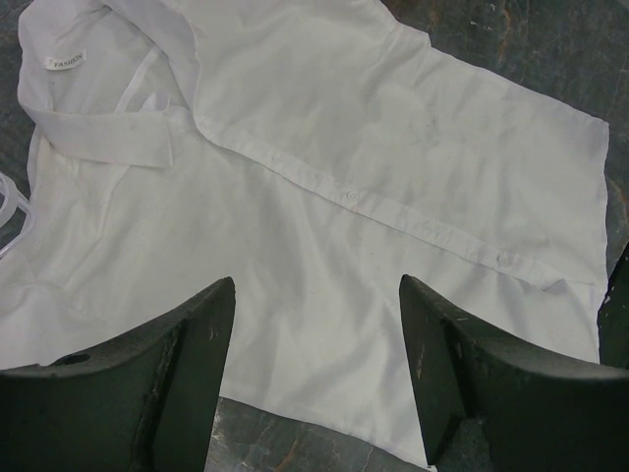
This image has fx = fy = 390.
farthest of point (281, 328) and point (348, 103):
point (348, 103)
point (427, 340) distance from lens:
11.2 cm
point (595, 335) camera range:
41.0 cm
